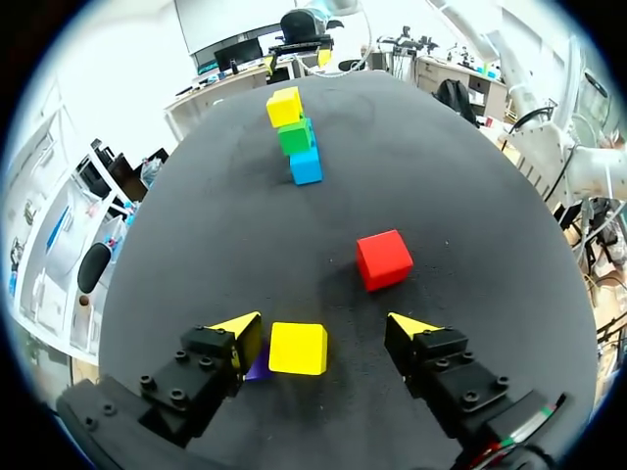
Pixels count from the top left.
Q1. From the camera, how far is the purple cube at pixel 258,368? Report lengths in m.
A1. about 0.107 meters

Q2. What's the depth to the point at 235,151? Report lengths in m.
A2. about 0.306 meters

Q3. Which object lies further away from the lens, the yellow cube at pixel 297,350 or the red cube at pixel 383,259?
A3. the red cube

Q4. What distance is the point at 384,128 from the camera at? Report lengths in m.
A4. about 0.287 meters

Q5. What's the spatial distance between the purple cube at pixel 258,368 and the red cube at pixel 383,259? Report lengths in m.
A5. about 0.108 meters

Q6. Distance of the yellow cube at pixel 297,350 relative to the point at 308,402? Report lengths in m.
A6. about 0.048 meters

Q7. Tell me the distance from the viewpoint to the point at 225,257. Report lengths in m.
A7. about 0.184 meters

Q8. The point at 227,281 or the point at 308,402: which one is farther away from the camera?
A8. the point at 227,281

